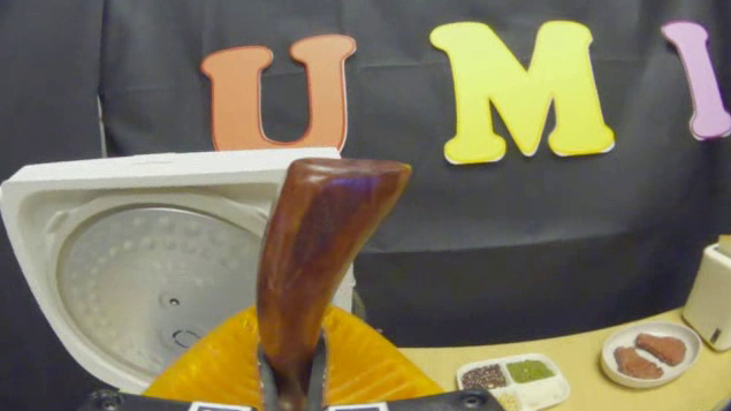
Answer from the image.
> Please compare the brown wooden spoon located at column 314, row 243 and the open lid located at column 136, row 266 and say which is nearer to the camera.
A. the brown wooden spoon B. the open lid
A
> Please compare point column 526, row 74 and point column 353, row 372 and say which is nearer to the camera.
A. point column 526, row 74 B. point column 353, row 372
B
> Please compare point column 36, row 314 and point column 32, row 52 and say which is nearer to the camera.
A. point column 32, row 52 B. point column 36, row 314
A
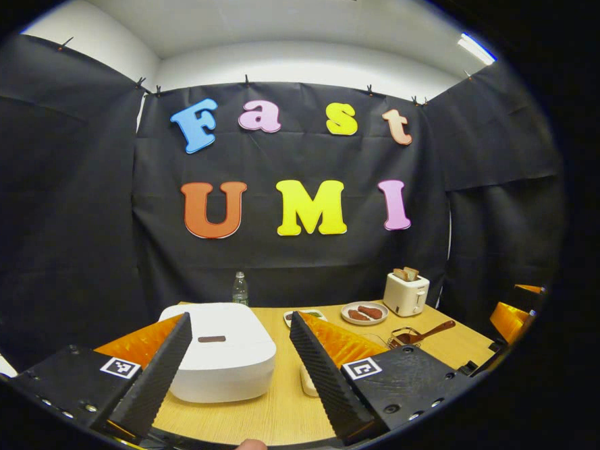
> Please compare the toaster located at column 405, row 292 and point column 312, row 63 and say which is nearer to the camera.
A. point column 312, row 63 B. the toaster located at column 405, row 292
B
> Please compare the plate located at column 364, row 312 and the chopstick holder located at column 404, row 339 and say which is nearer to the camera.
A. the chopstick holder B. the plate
A
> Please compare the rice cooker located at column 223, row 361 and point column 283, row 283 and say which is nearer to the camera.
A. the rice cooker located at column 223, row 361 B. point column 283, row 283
A
